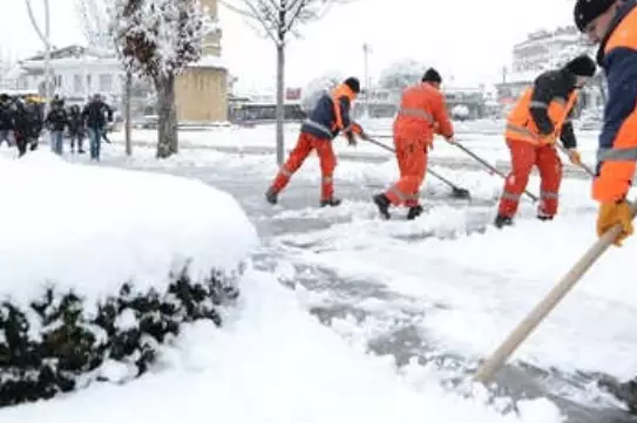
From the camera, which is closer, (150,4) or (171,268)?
(171,268)

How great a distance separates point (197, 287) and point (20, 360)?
0.76 meters

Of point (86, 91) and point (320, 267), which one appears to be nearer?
point (320, 267)

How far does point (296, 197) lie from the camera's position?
9.09 metres

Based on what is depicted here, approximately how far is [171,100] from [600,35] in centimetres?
1473

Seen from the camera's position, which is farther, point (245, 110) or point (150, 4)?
point (245, 110)

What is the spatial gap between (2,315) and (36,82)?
198ft

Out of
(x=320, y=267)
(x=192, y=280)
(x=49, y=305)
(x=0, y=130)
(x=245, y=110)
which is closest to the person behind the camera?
(x=49, y=305)

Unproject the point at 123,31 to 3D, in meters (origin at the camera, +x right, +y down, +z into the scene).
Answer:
(-4.60, -4.31, 15.51)

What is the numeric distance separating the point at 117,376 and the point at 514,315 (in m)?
2.21

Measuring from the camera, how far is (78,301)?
2.49m

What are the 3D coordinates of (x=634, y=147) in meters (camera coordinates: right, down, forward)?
(1.27, -0.26, 2.59)

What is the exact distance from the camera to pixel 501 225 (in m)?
6.38

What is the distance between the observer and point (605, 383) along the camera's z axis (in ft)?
9.70

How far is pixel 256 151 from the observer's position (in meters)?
20.1

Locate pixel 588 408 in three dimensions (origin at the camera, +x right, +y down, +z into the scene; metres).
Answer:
(1.09, 0.78, 2.73)

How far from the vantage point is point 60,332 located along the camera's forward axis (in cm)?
250

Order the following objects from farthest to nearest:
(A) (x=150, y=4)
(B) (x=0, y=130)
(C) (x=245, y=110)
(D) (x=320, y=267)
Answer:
(C) (x=245, y=110) > (B) (x=0, y=130) > (A) (x=150, y=4) > (D) (x=320, y=267)

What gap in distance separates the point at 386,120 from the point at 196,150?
949 inches

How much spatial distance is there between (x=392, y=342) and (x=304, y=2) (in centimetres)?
859

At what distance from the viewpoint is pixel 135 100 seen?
174 feet

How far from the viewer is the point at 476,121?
44662 millimetres

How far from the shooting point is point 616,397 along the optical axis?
2.82 metres
